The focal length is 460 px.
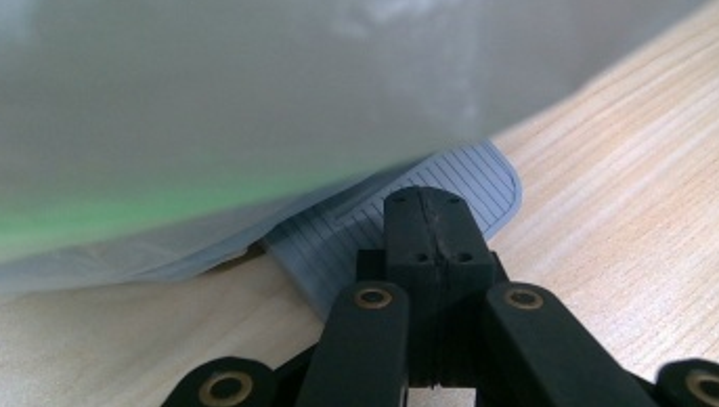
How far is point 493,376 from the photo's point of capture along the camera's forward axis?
2.72 inches

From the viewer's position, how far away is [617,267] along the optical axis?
0.137m

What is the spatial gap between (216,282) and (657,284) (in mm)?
130

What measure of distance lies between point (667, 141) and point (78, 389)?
20.5 centimetres

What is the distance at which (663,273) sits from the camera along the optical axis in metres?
0.137

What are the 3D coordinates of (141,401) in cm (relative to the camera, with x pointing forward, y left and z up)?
(10.6, 5.0, -4.6)

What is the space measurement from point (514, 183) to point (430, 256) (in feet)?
0.233

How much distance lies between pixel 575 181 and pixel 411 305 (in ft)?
0.344

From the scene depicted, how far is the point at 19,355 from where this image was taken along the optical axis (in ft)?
0.357

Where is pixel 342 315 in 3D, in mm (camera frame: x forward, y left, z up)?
(65, 2, -16)

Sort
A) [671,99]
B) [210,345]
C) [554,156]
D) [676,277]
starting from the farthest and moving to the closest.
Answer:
[671,99]
[554,156]
[676,277]
[210,345]

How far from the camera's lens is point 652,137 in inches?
6.65

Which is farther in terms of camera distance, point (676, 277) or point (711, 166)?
point (711, 166)

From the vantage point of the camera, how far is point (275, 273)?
0.125m

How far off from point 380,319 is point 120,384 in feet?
0.254

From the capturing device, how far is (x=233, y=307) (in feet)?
0.392

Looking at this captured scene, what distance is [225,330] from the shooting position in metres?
0.116

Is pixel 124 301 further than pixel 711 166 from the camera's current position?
No

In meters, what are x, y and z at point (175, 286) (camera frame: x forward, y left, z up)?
(0.121, 0.048, -0.022)

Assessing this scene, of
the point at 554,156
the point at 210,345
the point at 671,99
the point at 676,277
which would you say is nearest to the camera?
the point at 210,345

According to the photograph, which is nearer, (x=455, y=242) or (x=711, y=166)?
(x=455, y=242)

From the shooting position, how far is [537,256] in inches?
5.37

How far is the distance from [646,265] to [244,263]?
123 millimetres
